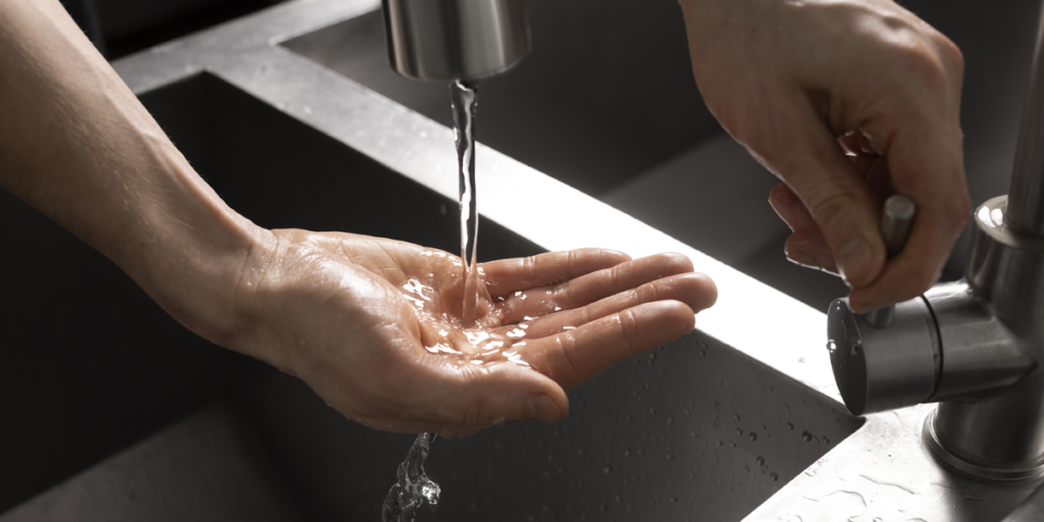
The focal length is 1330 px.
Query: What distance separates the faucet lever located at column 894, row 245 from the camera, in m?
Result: 0.483
